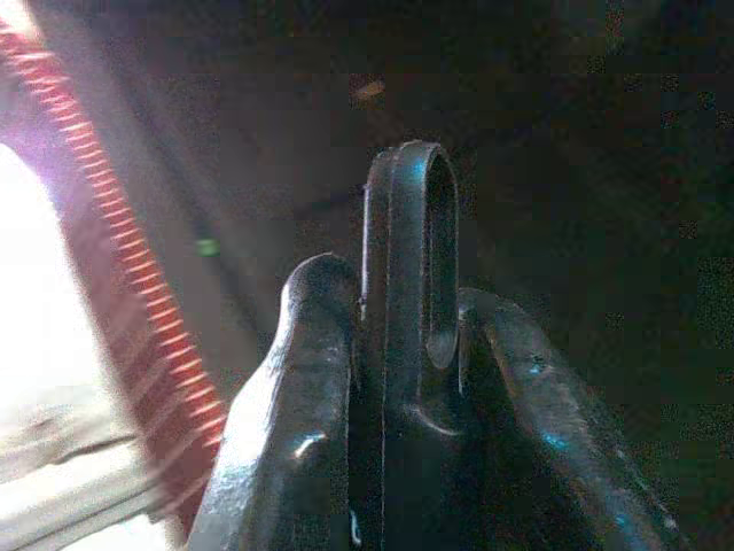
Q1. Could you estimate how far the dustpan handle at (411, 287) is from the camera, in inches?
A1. 2.9 in

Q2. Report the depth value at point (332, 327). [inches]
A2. 2.8 in

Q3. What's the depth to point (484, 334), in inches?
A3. 2.9 in

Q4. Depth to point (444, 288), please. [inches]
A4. 3.3 in

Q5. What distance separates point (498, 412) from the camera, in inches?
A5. 2.5 in

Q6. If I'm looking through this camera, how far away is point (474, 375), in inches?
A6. 2.9 in

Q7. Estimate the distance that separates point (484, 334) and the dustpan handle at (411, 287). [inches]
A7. 0.5 in

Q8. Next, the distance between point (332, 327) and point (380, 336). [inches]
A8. 0.3 in

